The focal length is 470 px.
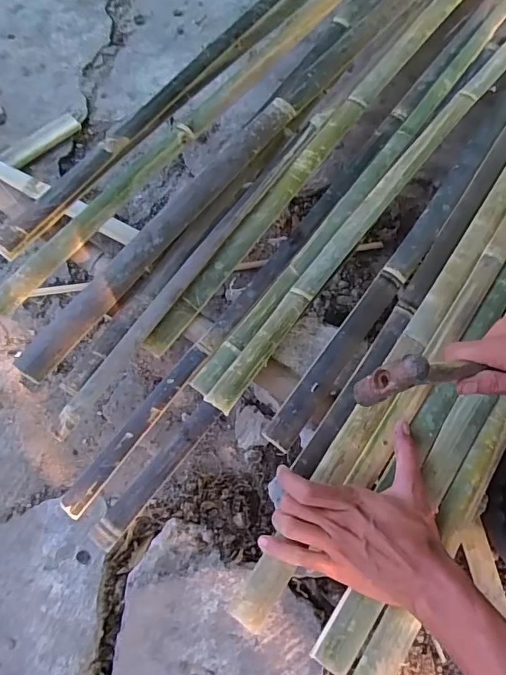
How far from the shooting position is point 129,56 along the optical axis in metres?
0.822

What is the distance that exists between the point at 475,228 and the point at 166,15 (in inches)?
27.10

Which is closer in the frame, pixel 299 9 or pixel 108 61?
pixel 299 9

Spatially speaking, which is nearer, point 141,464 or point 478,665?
point 478,665

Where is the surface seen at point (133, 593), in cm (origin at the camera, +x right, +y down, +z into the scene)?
(-11.8, 25.6, 46.8)

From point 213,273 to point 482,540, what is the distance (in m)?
0.409

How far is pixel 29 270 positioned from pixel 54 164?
276 mm

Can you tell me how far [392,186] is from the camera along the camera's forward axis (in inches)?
22.53

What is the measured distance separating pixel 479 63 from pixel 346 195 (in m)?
0.338

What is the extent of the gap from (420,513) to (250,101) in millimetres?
652

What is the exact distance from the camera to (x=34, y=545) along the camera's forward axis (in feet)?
1.693

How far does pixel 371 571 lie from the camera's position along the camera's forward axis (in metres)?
0.399

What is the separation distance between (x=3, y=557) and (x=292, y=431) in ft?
1.126

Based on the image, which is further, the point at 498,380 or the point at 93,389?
the point at 93,389

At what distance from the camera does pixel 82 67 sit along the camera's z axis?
811mm

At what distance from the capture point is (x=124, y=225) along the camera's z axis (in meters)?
0.655

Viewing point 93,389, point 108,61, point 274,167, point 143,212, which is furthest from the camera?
point 108,61

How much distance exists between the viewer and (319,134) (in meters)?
0.617

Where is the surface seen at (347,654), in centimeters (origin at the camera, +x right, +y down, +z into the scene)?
(8.5, 28.2, 40.3)

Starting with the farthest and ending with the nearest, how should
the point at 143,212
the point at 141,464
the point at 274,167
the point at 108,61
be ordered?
1. the point at 108,61
2. the point at 143,212
3. the point at 274,167
4. the point at 141,464

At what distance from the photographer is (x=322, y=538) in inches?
16.16

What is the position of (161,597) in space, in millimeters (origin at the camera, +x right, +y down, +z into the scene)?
(-88, 255, 458)

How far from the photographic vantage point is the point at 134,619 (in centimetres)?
45.5
